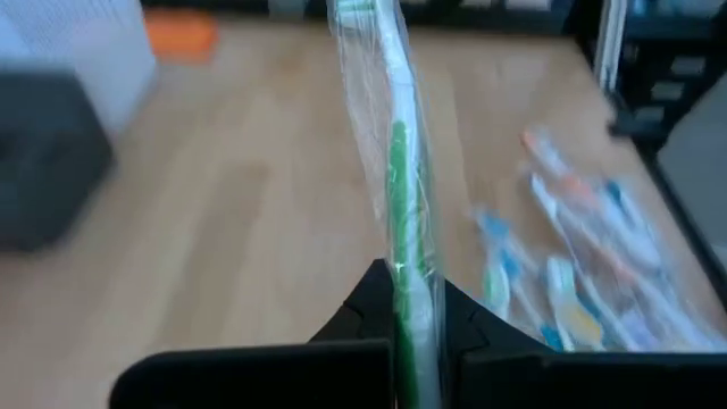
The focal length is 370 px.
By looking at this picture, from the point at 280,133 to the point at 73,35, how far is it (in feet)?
0.736

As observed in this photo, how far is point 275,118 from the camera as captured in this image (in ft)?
1.297

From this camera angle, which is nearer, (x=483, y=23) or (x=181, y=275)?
(x=181, y=275)

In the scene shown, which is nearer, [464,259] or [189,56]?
[464,259]

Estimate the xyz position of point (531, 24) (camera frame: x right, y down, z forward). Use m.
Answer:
(0.234, -0.261, 0.519)

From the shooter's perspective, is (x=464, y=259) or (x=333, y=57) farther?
(x=333, y=57)

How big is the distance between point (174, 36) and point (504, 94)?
43.5 centimetres

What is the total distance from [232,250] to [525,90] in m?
0.380

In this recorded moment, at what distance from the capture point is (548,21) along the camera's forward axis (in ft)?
1.712

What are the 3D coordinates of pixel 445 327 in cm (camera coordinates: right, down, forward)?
(1.5, 2.2, 6.7)

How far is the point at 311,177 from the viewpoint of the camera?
345 mm

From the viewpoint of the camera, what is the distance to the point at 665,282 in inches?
10.30

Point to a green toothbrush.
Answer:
(399, 170)

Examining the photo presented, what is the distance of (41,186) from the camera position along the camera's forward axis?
10.34 inches

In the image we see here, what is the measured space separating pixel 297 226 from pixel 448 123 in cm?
20.4

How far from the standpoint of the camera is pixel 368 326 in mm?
67

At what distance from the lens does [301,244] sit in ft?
0.983

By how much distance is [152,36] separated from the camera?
48.5cm
